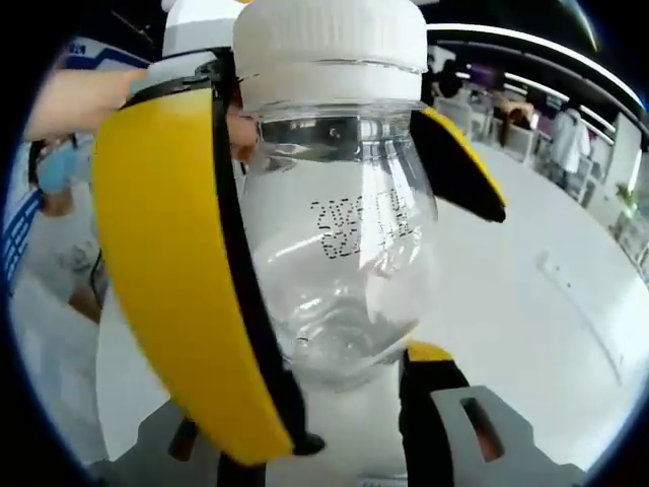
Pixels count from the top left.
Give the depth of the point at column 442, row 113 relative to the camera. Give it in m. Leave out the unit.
1.896
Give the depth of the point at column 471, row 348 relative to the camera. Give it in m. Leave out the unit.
0.138
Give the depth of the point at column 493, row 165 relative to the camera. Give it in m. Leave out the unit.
0.460
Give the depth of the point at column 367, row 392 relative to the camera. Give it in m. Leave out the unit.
0.125
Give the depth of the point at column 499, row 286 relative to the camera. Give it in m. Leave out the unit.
0.180
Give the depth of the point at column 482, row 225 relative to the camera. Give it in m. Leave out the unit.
0.256
